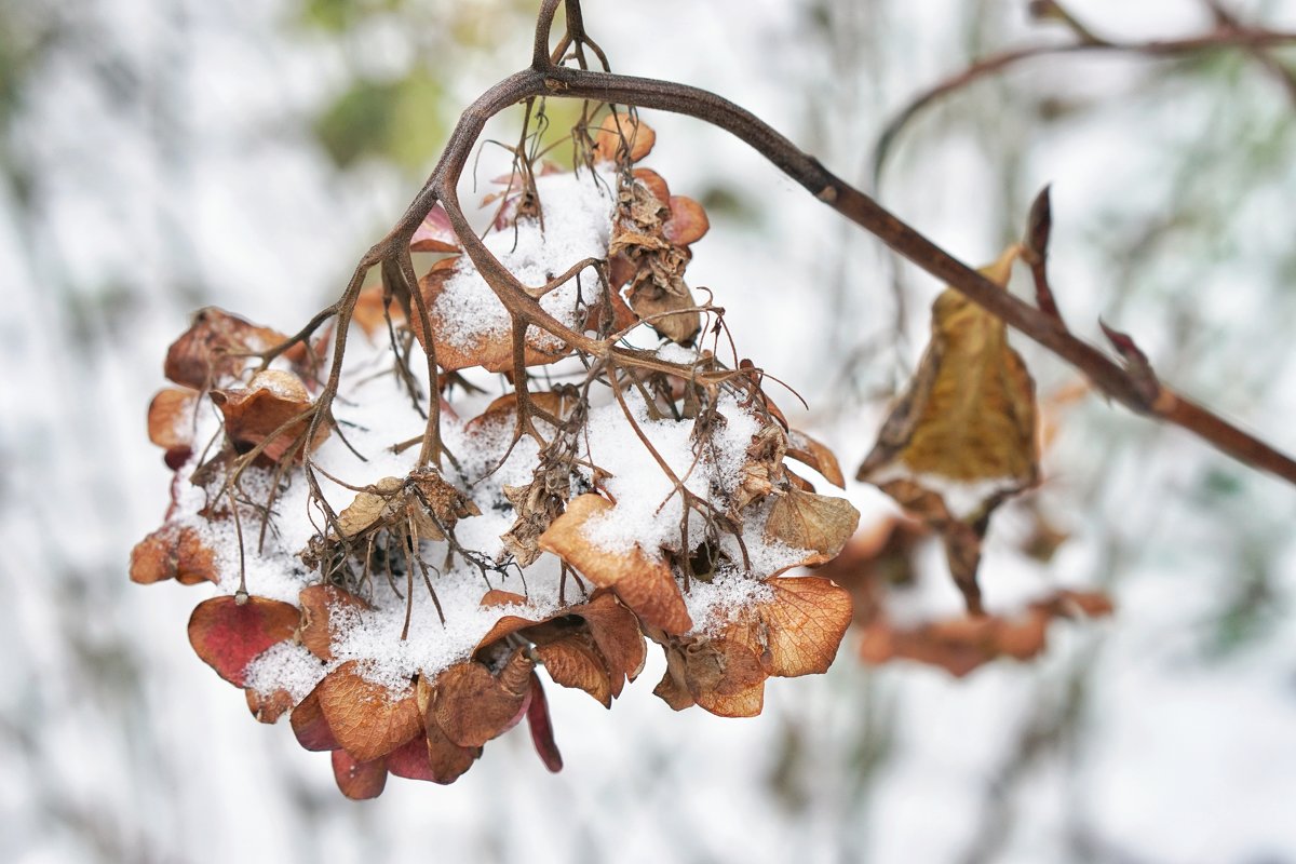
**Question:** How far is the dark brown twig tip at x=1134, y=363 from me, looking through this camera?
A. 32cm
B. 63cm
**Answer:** A

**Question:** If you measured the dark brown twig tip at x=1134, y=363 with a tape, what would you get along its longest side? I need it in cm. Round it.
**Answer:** 2cm.

